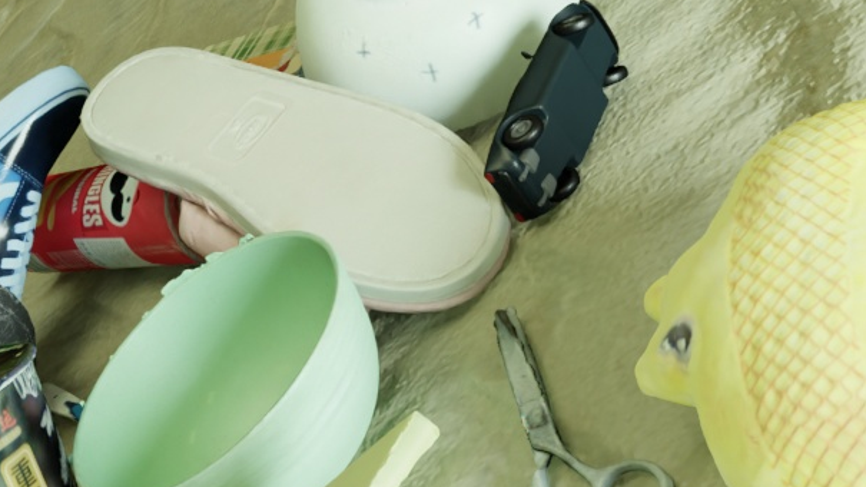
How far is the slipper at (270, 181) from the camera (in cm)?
67.7
